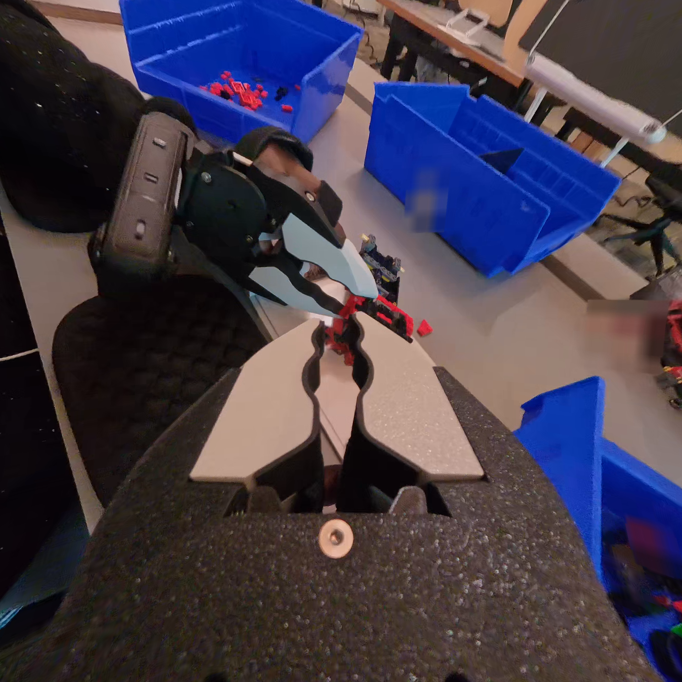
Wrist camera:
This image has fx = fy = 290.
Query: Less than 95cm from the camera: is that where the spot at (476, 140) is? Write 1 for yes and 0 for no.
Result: 1
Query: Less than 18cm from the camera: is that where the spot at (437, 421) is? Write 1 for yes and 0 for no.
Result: 1
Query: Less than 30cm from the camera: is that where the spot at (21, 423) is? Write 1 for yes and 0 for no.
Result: 1
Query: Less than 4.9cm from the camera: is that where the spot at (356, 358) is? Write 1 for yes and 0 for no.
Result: 0
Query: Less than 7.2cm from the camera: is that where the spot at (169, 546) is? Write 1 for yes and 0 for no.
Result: 1
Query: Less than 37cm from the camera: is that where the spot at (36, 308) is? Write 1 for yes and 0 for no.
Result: 1
